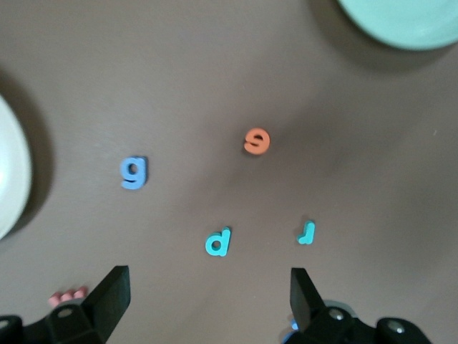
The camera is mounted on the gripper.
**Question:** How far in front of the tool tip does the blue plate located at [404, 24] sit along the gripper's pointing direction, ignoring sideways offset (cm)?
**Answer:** approximately 12.9 centimetres

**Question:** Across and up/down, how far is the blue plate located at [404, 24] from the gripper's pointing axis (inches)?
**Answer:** 7.2 inches right, 7.6 inches up

